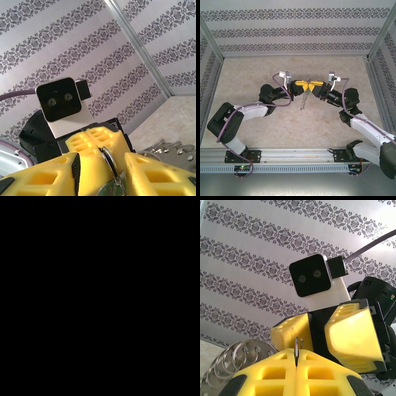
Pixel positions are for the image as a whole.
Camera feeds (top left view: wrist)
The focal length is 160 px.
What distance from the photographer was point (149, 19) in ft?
2.273

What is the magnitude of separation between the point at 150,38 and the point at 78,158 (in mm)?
788

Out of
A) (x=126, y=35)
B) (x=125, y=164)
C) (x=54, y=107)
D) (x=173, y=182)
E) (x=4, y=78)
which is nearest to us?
(x=173, y=182)

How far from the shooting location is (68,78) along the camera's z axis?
0.590 ft

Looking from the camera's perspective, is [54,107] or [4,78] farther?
[4,78]

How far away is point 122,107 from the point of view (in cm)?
83.9

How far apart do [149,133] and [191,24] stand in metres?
0.446

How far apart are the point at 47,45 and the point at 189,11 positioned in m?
0.578

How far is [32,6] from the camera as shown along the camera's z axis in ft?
2.353

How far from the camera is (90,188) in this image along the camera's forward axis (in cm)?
10.3

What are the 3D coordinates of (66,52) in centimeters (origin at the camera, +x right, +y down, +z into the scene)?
(-14.9, -21.4, 76.1)

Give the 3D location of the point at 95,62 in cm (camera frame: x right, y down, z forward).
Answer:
(-1.1, -17.7, 79.9)

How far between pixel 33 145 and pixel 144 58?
0.757m

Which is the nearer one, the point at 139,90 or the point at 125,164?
the point at 125,164

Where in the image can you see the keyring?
(108, 157)

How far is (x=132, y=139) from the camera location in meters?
0.736

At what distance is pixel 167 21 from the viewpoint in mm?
627

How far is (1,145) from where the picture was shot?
12.15 inches
